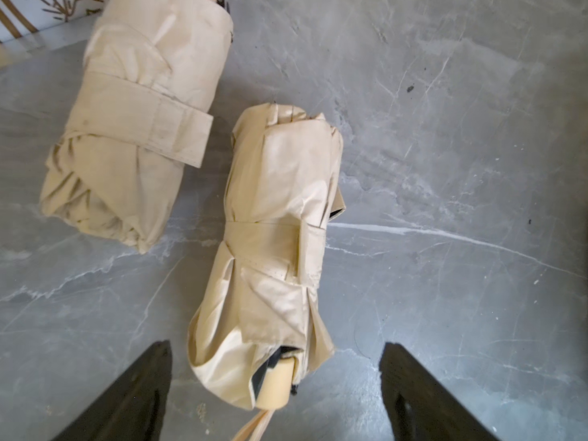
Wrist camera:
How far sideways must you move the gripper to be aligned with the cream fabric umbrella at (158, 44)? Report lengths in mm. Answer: Just about 61 millimeters left.
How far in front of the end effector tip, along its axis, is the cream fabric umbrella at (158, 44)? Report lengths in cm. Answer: 10.3 centimeters forward.
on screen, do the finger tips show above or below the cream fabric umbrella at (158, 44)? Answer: The finger tips appear below the cream fabric umbrella at (158, 44) in the picture.
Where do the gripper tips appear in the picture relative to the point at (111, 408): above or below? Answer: In the picture, the gripper tips are above the point at (111, 408).
